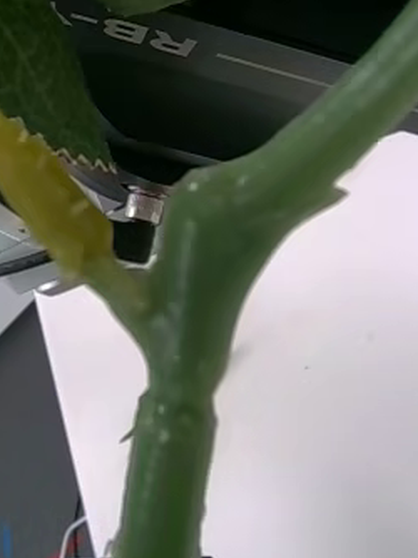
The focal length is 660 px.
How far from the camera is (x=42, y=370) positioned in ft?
7.73

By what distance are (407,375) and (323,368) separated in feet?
0.22

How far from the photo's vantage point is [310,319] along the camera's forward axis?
1.738 feet

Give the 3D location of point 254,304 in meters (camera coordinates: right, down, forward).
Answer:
(0.039, 0.022, 0.585)

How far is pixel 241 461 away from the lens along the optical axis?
492 mm

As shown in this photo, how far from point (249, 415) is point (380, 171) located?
0.24 metres

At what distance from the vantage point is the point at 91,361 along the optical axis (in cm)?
71.0

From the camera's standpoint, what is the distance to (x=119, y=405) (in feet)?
2.06

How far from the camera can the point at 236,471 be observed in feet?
1.60

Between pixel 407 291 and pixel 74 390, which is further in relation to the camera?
pixel 74 390

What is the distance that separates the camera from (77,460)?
2.043ft

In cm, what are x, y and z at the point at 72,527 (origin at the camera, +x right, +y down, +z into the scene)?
(-36.6, 66.5, 175.2)

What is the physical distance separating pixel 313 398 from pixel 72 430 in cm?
28.0

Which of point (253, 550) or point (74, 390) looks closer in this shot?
point (253, 550)

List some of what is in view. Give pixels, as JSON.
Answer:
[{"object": "stem", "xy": [154, 515]}]

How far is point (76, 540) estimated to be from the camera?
171.9cm

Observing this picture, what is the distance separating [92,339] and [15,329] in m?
2.07
